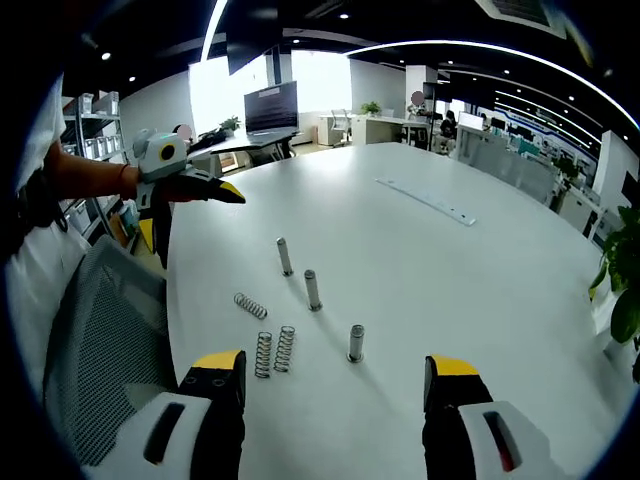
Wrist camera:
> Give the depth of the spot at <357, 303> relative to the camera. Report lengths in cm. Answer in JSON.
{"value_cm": 26.2}
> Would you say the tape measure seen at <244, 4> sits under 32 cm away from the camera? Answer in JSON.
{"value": null}
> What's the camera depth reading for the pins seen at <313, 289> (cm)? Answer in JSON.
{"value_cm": 23.5}
